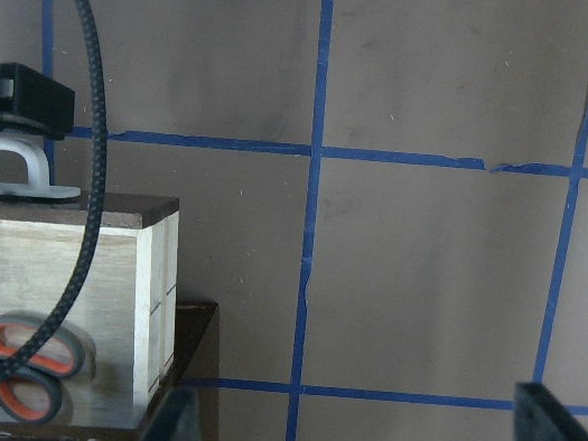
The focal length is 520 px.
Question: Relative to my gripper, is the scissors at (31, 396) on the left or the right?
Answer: left

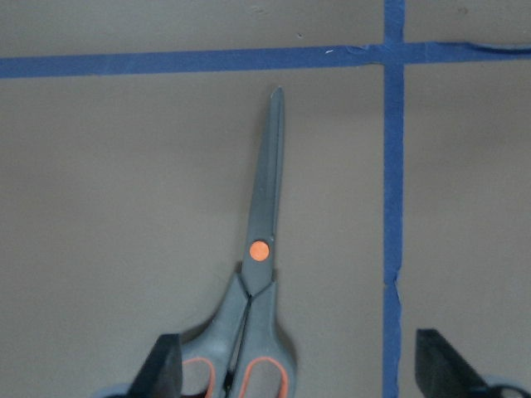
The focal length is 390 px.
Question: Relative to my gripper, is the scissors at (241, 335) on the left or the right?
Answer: left

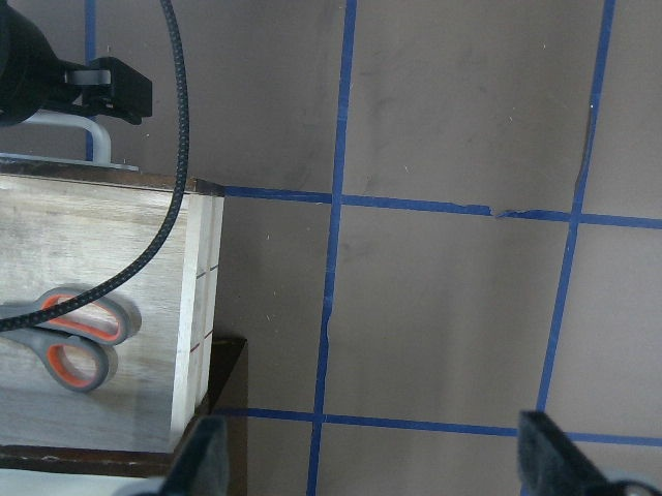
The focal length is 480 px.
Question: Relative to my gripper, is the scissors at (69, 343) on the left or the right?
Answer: left

